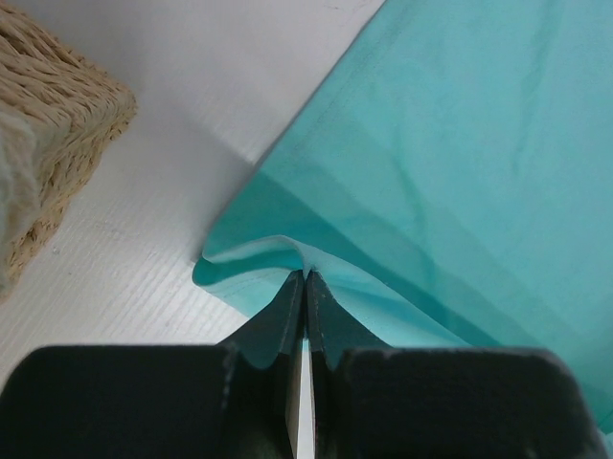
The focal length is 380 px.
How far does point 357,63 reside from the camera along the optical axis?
20.3 cm

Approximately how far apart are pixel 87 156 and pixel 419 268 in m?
0.208

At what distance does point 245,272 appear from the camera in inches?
8.42

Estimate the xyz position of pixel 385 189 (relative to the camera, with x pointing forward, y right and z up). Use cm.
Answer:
(23.4, 4.7, 2.8)

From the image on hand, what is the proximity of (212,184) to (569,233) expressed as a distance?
0.914 feet

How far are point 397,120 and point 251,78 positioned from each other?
0.088m

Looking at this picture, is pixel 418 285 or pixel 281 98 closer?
pixel 281 98

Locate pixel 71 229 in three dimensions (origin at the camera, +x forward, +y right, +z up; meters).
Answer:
(0.187, -0.119, 0.003)

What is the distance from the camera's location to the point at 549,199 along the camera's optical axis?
0.914ft

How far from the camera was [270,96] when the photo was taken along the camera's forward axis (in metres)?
0.195

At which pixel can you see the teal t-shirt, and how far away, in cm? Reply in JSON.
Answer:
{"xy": [460, 143], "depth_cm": 24.0}

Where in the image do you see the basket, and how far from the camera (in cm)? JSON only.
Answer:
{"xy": [57, 124], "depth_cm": 7.5}

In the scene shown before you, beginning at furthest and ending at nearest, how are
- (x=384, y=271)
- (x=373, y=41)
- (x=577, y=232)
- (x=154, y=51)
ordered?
1. (x=577, y=232)
2. (x=384, y=271)
3. (x=373, y=41)
4. (x=154, y=51)

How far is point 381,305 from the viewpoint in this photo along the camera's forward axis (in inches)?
10.15

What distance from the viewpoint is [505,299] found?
0.987 feet

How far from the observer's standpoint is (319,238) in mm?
231

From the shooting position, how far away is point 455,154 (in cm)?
24.1

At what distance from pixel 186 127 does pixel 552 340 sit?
353 mm

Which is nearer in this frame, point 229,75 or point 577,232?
point 229,75
